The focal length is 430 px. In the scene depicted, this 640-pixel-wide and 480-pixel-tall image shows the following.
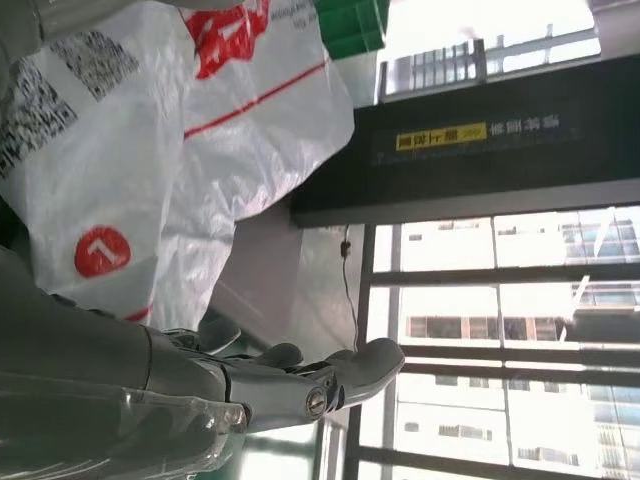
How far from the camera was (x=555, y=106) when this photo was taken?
0.452m

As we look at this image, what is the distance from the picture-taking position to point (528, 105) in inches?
18.26

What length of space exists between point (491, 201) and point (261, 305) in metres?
0.251

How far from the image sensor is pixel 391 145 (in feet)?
1.636

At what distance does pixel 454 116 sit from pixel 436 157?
0.057 meters

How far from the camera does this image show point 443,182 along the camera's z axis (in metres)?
0.454

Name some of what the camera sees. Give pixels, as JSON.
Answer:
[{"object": "package", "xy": [165, 150]}]

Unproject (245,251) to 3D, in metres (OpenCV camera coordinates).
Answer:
(-0.070, 0.011, 0.400)

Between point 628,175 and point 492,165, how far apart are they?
110mm

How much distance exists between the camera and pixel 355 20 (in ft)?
2.156

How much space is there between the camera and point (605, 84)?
0.444 metres

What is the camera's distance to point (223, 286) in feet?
1.190

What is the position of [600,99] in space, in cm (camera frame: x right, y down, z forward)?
(27.1, -13.6, 43.8)

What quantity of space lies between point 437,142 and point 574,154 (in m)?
0.128

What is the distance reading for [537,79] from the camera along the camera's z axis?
1.561 ft
